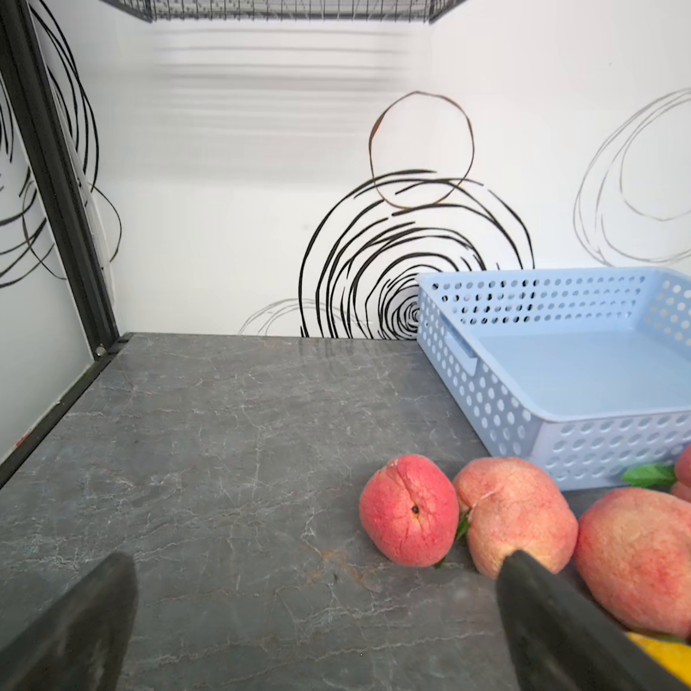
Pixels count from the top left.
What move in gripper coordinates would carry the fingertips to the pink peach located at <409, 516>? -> 5.7 centimeters to the right; 10.4 centimeters down; 10.5 centimeters forward
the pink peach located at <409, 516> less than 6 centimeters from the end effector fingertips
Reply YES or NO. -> NO
